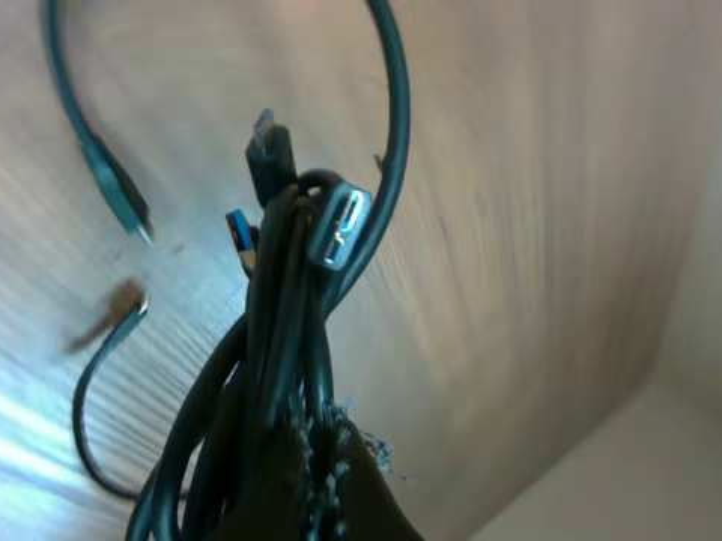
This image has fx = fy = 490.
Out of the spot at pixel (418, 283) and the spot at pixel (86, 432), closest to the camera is the spot at pixel (86, 432).
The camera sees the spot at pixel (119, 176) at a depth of 215 mm.
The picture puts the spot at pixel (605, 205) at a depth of 492 mm.
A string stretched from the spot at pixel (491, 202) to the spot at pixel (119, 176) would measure 271 mm.
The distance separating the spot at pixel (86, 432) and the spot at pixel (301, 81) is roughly 240 mm.
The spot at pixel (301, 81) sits 245 mm from the camera.
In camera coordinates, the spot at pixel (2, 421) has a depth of 247 mm.
